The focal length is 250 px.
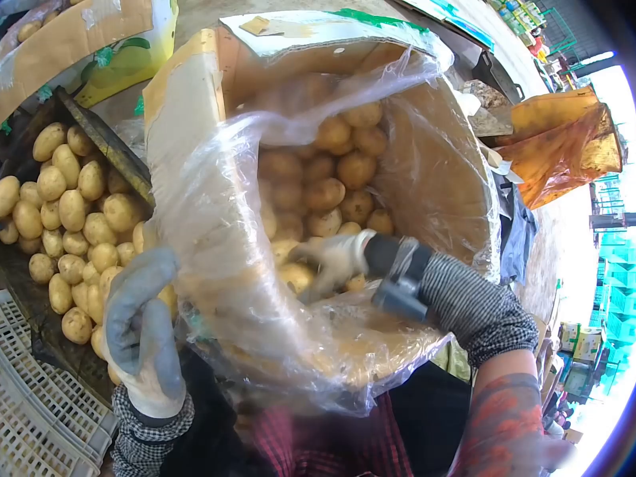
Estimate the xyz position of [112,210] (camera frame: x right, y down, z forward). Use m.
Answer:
(-0.367, -0.053, 0.324)

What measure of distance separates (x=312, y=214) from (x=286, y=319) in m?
0.359

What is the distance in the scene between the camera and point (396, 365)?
25.0cm

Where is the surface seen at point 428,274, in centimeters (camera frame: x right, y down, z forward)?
(13.6, 4.3, 27.4)

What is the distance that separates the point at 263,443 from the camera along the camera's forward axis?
281 millimetres

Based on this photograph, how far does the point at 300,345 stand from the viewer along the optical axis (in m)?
0.213

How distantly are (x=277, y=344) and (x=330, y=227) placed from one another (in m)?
0.365

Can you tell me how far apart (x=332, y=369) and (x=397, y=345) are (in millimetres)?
89

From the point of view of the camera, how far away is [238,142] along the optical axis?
193 mm

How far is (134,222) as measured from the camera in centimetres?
35.3

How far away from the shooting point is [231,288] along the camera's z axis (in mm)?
208

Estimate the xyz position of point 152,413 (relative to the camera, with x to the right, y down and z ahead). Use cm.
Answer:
(-13.6, 15.3, 13.3)

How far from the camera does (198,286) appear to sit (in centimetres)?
23.2

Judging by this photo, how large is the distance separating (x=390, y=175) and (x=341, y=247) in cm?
23.7

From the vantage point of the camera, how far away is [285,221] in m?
0.501

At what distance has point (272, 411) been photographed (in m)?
0.355
